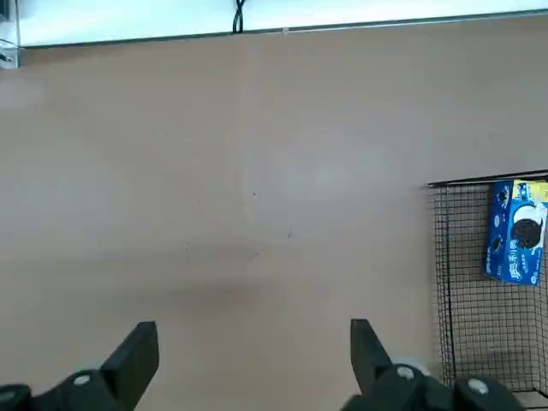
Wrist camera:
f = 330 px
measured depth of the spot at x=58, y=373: 62 centimeters
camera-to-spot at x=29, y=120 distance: 62 centimeters
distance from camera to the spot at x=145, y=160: 62 centimeters
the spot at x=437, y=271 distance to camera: 61 centimeters
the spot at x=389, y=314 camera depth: 62 centimeters
